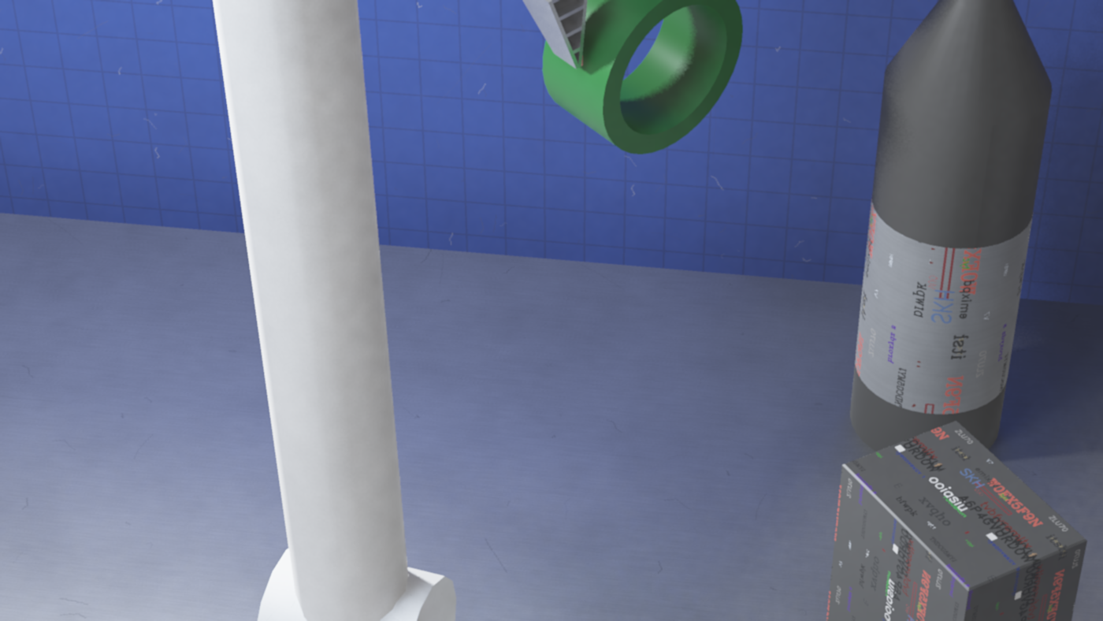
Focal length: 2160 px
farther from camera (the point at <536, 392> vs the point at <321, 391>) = The point at <536, 392>
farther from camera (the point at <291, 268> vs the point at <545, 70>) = The point at <545, 70>
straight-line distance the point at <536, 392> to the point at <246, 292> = 0.2m
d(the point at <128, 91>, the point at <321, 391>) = 0.7m
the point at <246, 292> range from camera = 1.4m
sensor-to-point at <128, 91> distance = 1.5m
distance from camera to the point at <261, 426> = 1.3m
